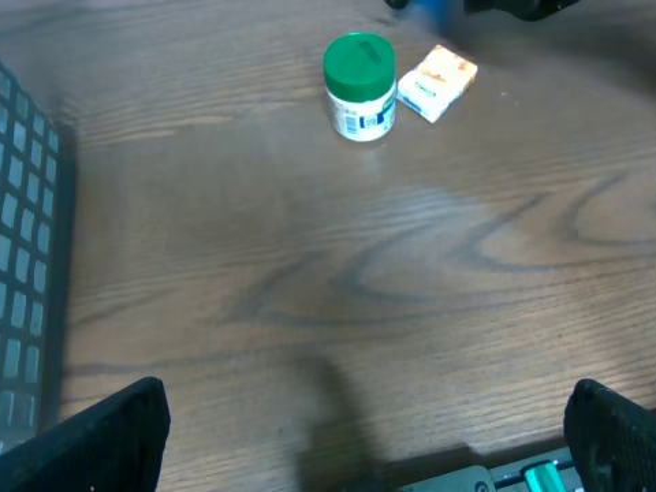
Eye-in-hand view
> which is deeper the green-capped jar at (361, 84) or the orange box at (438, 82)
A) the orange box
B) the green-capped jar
A
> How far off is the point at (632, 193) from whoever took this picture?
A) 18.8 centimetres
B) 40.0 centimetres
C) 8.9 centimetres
B
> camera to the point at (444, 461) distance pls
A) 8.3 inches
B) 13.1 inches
B
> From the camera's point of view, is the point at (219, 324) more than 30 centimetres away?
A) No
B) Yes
B
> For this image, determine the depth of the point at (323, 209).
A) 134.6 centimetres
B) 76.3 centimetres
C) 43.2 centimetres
C
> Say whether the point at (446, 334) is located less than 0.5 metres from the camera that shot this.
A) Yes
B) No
A
